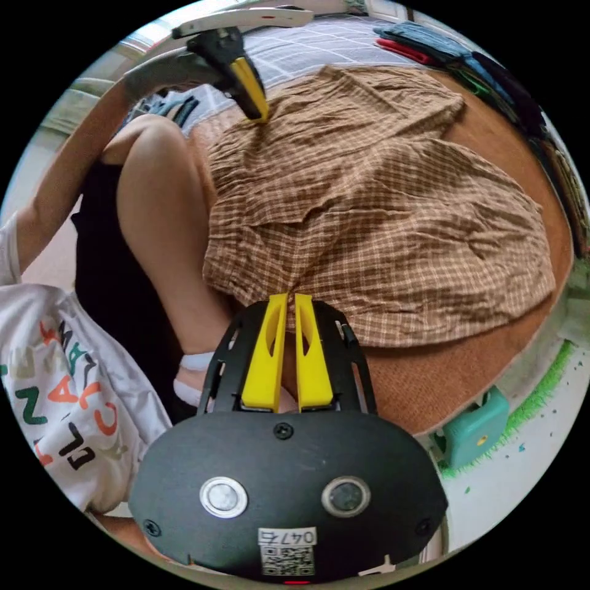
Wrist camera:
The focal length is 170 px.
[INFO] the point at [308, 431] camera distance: 4.5cm.
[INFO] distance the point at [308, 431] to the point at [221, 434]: 2.8cm.
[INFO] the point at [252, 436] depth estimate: 4.3cm.
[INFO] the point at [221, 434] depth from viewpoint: 4.2cm.
